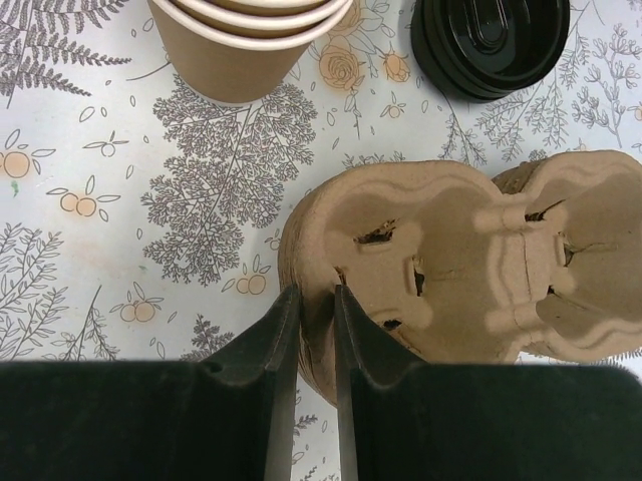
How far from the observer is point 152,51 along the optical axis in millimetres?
212

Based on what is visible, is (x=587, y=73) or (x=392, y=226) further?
(x=587, y=73)

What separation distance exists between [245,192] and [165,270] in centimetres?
6.0

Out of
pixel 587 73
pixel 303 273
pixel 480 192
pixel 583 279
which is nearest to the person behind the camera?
pixel 303 273

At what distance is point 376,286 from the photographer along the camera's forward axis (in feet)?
0.65

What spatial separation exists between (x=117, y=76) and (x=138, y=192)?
63mm

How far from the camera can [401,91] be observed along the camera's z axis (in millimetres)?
255

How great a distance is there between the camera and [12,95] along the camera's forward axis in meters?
0.19

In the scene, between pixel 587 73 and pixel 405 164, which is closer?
pixel 405 164

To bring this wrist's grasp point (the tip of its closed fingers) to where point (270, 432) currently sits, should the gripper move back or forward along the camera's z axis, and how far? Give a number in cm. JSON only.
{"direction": "back", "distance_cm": 9.2}

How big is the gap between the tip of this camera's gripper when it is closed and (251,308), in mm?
82

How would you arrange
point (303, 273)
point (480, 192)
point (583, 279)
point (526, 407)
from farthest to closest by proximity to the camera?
point (583, 279) > point (480, 192) > point (303, 273) > point (526, 407)

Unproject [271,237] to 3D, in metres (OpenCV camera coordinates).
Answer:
(-0.029, -0.004, 0.225)

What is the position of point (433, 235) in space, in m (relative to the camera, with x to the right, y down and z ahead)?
(0.057, -0.005, 0.198)

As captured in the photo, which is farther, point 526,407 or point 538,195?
point 538,195

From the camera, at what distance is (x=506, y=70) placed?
24.5 centimetres

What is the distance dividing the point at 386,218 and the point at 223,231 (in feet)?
0.30

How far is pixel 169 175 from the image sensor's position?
0.21 m

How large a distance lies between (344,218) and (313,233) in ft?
0.10

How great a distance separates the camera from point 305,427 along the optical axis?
0.741 feet

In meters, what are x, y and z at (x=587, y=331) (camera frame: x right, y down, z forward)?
(0.134, 0.043, 0.196)

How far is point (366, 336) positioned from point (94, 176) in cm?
17.5

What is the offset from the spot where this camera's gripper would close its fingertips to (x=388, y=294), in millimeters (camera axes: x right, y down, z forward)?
(36, 6, 52)

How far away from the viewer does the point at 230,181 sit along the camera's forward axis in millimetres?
221

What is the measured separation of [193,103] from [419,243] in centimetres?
14.5

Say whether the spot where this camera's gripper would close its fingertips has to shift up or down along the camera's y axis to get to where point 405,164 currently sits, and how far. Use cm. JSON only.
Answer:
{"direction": "up", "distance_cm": 5.2}

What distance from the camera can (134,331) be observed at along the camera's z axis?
0.20 metres
